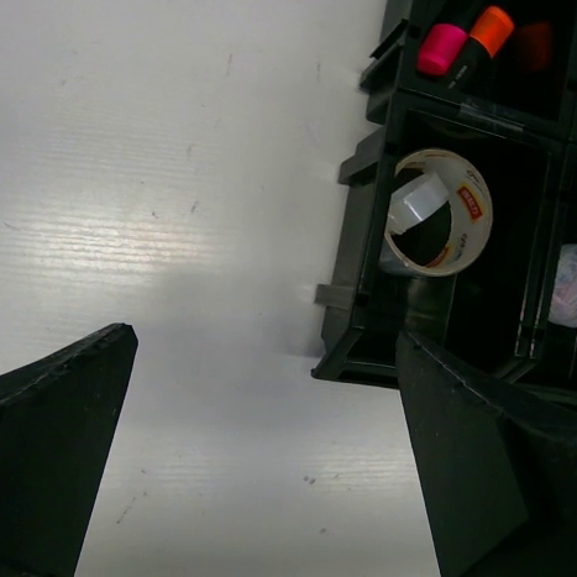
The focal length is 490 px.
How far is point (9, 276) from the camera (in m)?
0.31
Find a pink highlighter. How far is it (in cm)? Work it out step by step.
Position in the image: (447, 36)
Endpoints: (437, 17), (467, 34)
Size in pixels = sqrt((467 - 437)^2 + (34 - 17)^2) = 34 px
Physical size ≈ 2.6 cm
Depth = focal length * physical size / size in pixels = 490 * 2.6 / 34 = 37.5 cm
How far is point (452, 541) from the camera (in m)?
0.10
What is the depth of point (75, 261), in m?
0.32
